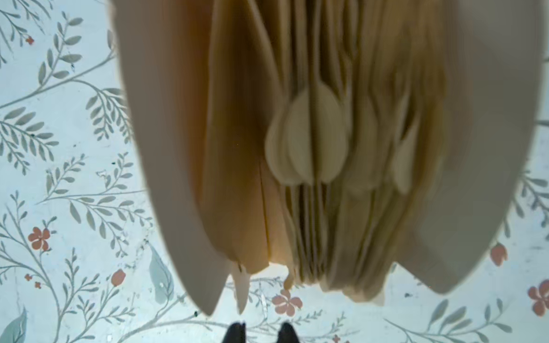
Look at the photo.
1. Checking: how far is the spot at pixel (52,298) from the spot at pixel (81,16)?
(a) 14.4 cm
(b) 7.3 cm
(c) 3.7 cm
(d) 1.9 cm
a
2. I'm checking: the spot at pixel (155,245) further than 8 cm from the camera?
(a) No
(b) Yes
b
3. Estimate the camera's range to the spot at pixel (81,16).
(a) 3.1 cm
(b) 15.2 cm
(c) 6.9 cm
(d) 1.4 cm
b
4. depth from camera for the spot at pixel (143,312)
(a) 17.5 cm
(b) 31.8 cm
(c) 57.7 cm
a
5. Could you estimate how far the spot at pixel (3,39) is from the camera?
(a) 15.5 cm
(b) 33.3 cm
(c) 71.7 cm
a
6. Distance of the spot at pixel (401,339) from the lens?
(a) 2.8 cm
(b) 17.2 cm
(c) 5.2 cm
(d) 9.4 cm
b
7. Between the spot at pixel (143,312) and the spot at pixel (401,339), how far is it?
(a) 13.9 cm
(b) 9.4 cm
a
